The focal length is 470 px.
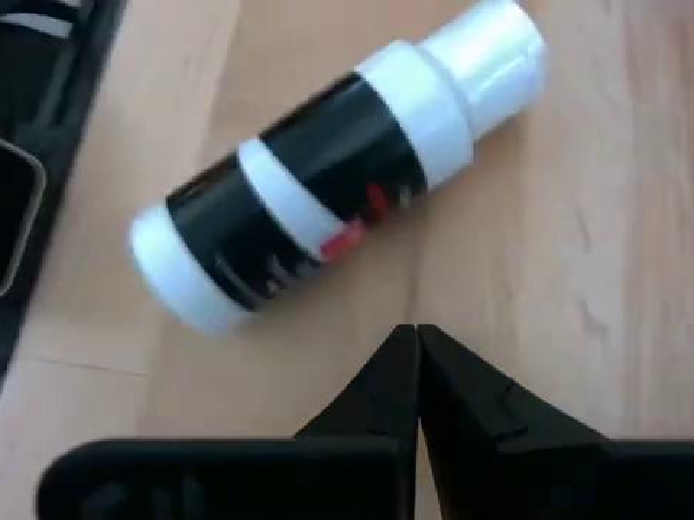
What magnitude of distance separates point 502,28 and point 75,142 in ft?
0.418

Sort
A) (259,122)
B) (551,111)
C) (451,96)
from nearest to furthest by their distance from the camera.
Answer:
(451,96)
(551,111)
(259,122)

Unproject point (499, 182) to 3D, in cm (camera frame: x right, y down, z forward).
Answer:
(3.7, -1.9, 11.3)

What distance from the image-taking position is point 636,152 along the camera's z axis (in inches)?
4.22

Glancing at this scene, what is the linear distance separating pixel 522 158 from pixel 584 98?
0.073 feet

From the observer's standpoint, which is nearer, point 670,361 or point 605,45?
point 670,361

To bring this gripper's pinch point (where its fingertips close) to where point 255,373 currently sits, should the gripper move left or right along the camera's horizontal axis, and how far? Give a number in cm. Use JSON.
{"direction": "left", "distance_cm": 3.8}

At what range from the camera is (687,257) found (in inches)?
3.90

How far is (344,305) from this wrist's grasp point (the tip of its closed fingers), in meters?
0.019

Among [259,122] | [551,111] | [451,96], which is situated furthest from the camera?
[259,122]

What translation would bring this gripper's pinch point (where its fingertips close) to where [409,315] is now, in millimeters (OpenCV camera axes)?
(0, -6, 3)

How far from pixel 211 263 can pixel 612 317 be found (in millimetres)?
87

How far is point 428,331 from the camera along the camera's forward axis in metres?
0.099

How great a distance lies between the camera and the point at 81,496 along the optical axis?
0.121 feet

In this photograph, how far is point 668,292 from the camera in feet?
0.323

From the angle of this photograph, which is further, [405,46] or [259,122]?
[259,122]

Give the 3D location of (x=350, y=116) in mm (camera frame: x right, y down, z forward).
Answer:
(1, -29, 96)

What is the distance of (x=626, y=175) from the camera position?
0.106 metres

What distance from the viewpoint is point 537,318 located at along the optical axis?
0.103 m

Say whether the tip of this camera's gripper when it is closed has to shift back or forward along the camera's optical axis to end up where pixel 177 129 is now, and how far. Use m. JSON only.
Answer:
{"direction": "forward", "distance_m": 0.032}

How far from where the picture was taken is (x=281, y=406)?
0.374 ft

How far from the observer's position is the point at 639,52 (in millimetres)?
114

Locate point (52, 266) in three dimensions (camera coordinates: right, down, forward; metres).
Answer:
(-0.085, 0.002, 0.138)

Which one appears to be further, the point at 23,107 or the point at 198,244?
the point at 23,107

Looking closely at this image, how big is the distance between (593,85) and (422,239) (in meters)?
0.058

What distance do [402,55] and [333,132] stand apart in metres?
0.022

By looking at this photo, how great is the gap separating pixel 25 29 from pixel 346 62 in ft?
0.357
